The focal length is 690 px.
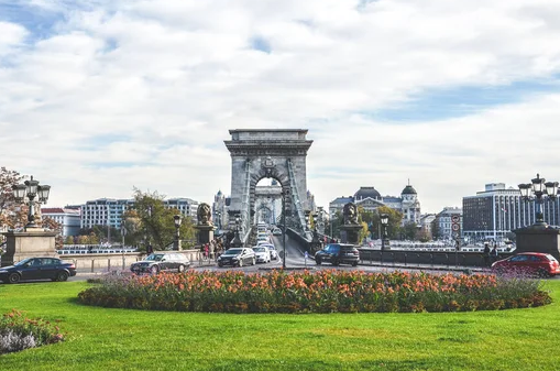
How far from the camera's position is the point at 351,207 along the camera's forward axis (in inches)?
2155

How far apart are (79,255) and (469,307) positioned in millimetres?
27322

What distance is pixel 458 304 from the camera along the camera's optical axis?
16.4 m

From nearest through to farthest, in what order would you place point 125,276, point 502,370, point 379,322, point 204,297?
point 502,370 → point 379,322 → point 204,297 → point 125,276

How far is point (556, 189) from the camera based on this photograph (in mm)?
34878

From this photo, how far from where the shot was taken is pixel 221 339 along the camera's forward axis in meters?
12.0

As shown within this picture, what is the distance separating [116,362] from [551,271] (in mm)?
23680

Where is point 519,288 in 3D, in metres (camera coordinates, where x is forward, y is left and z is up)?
(17.60, -6.06, -2.61)

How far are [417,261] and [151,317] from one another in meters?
30.7

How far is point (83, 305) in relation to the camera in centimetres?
1797

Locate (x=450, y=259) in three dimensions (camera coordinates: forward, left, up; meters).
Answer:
(41.56, -10.19, -4.41)

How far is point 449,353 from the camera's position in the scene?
10533mm

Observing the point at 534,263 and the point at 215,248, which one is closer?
the point at 534,263

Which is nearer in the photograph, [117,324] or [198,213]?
[117,324]

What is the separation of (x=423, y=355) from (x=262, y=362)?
8.07ft

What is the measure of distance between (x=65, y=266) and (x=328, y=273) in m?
14.9

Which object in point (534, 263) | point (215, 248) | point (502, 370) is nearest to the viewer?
point (502, 370)

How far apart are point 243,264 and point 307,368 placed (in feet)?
110

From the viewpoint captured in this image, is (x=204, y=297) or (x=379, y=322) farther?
(x=204, y=297)

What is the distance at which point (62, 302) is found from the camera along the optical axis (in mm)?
18678

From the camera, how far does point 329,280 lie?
58.4 feet

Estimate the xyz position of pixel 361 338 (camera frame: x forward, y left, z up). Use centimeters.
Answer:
(1194, -140, -262)

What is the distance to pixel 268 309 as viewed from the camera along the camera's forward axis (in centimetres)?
1616
